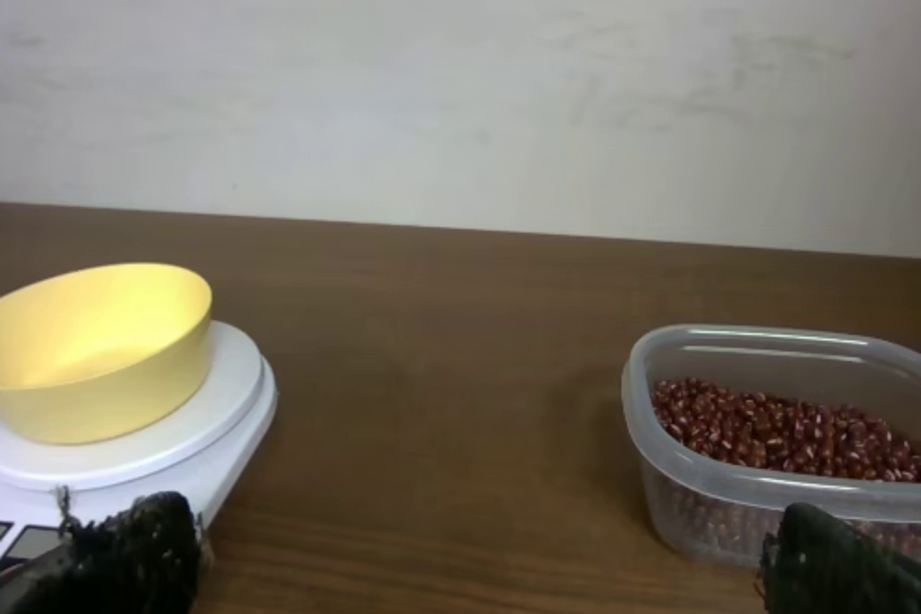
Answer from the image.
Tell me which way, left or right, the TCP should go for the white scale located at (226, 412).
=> The white scale located at (226, 412)? left.
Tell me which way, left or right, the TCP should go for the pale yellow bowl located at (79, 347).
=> The pale yellow bowl located at (79, 347)? left.
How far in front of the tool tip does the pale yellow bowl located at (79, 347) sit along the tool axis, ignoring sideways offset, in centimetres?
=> About 23.8 cm.
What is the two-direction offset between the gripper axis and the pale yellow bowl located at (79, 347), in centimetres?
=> Go 24.3 cm left and 9.6 cm down.
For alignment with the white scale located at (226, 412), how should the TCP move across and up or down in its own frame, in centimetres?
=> Go 14.2 cm left and 11.3 cm down.
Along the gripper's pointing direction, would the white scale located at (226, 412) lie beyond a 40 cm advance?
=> Nope
